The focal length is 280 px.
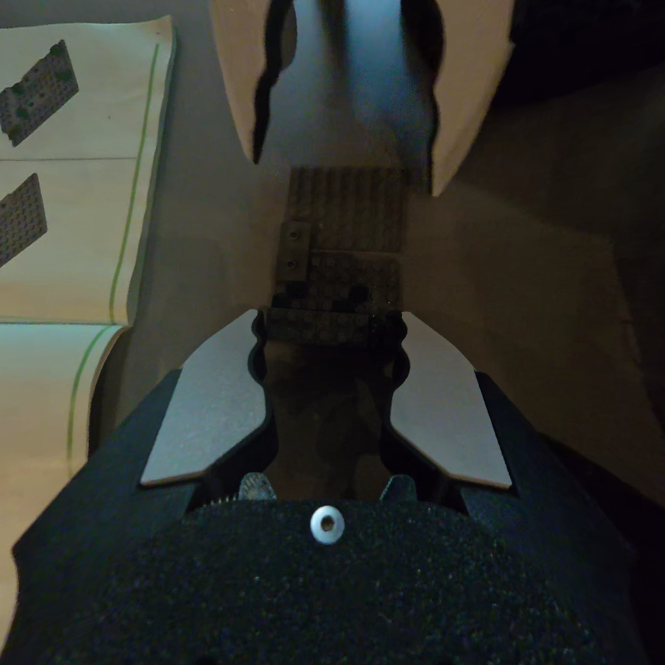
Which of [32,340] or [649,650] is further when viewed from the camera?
[32,340]

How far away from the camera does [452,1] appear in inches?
3.65

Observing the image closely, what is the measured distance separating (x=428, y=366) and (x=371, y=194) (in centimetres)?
11.2

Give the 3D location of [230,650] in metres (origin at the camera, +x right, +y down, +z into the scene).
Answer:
(-0.013, 0.042, 0.036)

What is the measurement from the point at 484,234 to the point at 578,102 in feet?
0.324

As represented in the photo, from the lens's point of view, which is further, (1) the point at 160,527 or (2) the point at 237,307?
(2) the point at 237,307

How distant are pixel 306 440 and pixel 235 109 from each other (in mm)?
162

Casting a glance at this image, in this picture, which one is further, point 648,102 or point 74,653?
point 648,102

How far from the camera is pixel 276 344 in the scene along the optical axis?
148mm

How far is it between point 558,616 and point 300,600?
0.037m

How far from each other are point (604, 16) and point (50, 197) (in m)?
0.319

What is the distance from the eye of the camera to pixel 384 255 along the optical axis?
0.500 feet

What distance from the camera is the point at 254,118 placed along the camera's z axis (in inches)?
5.01

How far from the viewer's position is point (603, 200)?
0.495 feet

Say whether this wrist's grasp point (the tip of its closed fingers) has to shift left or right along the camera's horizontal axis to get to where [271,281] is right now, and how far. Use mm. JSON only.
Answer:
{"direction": "left", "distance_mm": 33}

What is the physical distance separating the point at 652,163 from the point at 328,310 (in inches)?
7.68

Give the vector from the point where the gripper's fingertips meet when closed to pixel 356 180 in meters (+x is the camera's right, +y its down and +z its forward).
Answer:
(0.015, -0.078, 0.016)

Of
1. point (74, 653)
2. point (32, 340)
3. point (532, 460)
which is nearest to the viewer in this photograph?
point (74, 653)

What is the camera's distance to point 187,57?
178mm

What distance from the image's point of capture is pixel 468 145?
0.405 ft

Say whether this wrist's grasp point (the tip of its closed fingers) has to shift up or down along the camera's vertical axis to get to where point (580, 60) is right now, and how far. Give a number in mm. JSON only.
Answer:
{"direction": "up", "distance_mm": 136}

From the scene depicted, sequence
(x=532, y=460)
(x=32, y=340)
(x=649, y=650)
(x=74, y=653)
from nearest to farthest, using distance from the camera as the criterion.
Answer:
(x=74, y=653) < (x=532, y=460) < (x=649, y=650) < (x=32, y=340)

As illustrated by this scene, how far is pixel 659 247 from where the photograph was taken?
0.478 ft

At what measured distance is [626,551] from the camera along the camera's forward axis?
111 millimetres

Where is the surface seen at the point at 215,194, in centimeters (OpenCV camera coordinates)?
(-6.8, -8.1, 16.3)

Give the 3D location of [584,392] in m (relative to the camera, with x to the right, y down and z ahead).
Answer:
(0.124, 0.030, 0.137)

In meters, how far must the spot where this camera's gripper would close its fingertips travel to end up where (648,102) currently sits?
0.218
